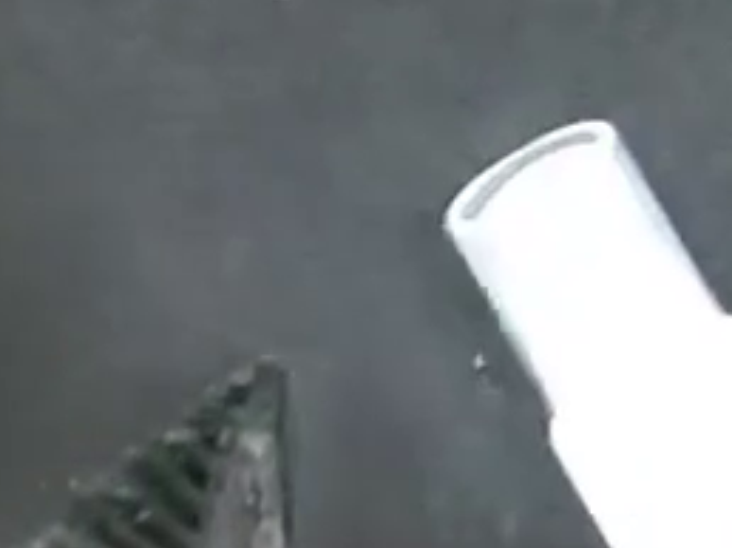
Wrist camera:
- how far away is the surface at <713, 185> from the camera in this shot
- It's 5.1 inches away.
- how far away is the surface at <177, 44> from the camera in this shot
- It's 5.1 inches away.
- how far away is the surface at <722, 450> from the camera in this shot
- It's 5.6 inches away.
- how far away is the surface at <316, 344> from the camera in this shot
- It's 5.7 inches away.
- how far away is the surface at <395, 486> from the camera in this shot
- It's 6.0 inches away.
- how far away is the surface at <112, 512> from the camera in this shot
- It's 4.3 inches away.
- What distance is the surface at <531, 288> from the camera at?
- I'd estimate 5.4 inches.
